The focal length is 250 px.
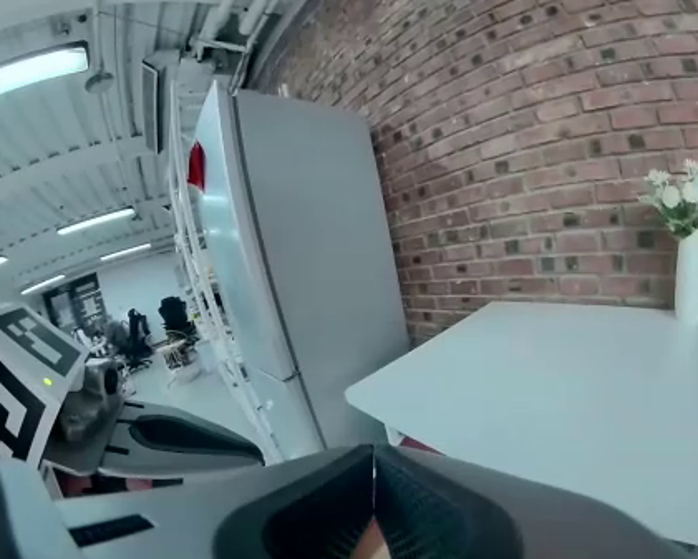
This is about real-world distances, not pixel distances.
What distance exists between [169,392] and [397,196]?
358.0 centimetres

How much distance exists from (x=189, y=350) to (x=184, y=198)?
11.593ft

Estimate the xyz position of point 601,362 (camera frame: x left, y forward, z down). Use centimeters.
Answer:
(-42.2, 28.7, 12.1)

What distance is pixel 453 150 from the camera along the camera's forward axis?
76.5 cm

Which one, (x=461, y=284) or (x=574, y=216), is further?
(x=461, y=284)

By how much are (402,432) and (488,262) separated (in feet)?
2.144

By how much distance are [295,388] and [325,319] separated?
0.752 feet

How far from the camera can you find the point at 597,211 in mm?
468

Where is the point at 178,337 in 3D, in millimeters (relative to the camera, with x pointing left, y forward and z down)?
(2919, 3830, 877)

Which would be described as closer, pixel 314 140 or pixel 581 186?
pixel 581 186

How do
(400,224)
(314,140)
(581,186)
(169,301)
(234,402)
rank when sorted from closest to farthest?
(581,186), (314,140), (400,224), (234,402), (169,301)

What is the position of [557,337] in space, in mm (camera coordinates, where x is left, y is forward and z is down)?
(-432, 411, 105)

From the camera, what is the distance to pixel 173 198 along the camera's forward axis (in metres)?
1.841

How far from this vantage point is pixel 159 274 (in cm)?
522.0

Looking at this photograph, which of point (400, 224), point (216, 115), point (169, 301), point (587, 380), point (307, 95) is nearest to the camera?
point (587, 380)

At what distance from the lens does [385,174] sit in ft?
3.353

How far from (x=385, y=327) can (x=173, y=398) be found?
307.3 centimetres

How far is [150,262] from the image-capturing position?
5.100 meters

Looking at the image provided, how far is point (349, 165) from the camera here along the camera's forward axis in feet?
2.882

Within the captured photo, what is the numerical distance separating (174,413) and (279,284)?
540 mm

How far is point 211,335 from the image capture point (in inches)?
72.01

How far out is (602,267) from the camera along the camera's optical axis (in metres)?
0.476

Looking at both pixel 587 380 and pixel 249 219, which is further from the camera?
pixel 249 219
